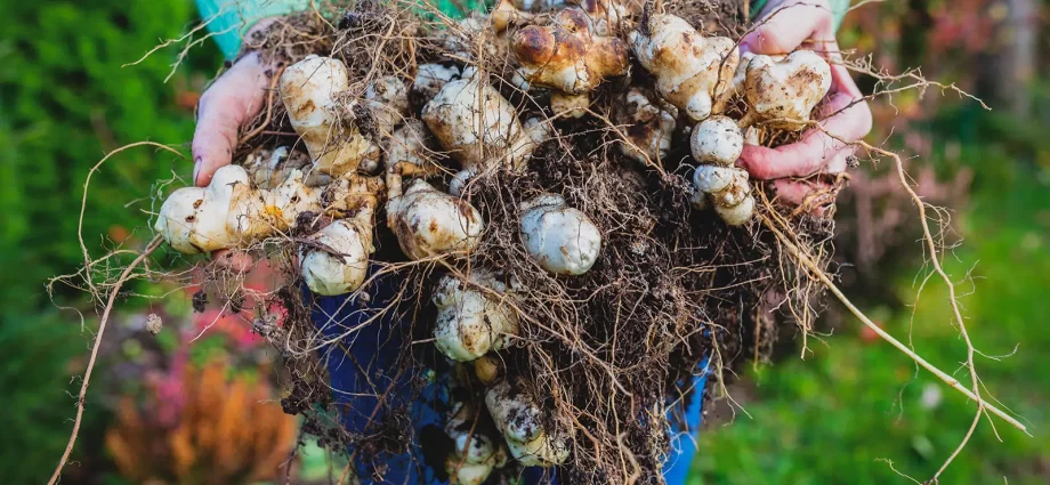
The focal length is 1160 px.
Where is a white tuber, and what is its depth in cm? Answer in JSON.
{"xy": [252, 209], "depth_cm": 74.0}
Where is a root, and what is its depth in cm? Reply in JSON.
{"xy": [877, 328], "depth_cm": 75.6}
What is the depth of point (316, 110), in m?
0.747
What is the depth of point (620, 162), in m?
0.773
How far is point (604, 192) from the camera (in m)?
0.741
